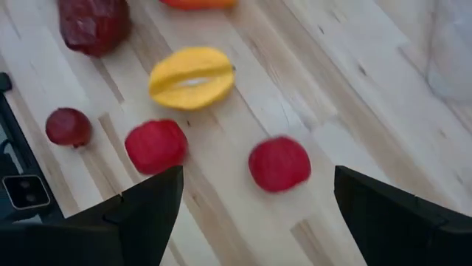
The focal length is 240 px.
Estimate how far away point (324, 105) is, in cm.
30.1
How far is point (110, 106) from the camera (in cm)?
32.1
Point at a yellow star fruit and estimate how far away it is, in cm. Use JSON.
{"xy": [192, 77], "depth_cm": 26.9}
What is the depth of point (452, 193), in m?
0.274
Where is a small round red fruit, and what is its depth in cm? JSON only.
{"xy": [279, 164], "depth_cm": 23.7}
